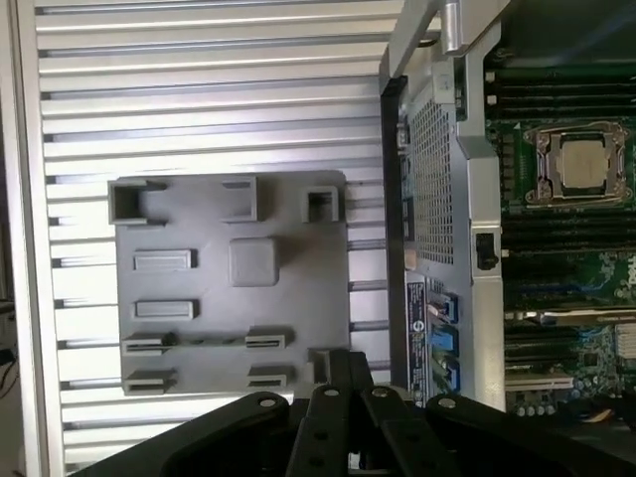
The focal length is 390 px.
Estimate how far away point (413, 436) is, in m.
0.083
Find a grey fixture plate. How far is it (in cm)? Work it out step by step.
Location: (191, 233)
Edges: (118, 286), (348, 280)
Apparent size = sqrt((348 - 118)^2 + (286 - 280)^2) = 230 px
Real size: about 21.8 cm
Distance = focal length * real size / apparent size = 390 * 21.8 / 230 = 37.0 cm
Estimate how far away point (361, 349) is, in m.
0.380
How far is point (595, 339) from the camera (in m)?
0.363
